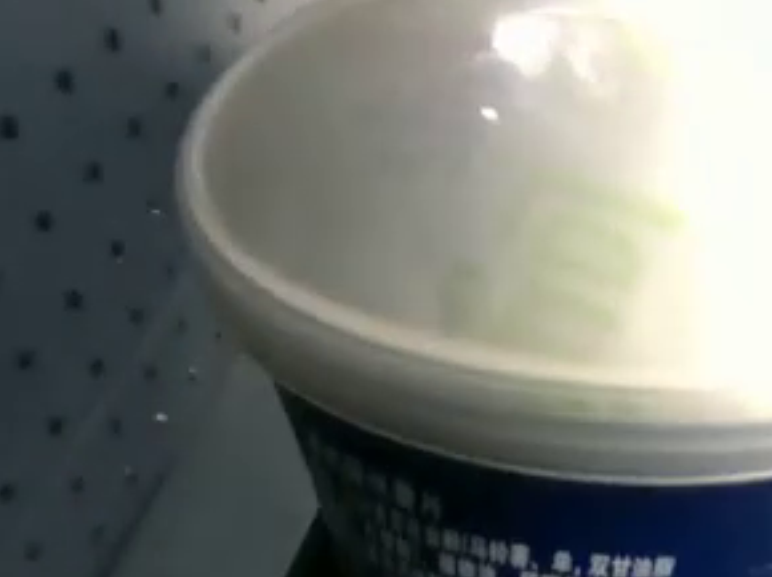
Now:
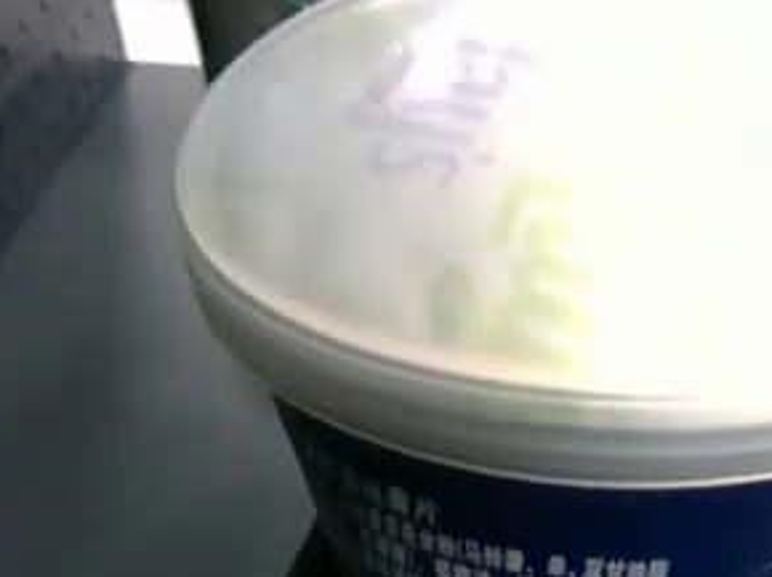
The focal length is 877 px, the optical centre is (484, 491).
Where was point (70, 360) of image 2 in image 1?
hidden
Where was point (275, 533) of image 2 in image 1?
out of view
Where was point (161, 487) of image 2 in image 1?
out of view
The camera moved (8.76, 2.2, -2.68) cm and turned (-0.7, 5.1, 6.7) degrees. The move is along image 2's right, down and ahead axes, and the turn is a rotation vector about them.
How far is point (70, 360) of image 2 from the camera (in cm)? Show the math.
In image 1: hidden, so can't triangulate
Depth by eye ≈ 36.0 cm
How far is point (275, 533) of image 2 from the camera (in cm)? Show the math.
In image 1: out of view, so can't triangulate
Depth by eye ≈ 30.2 cm
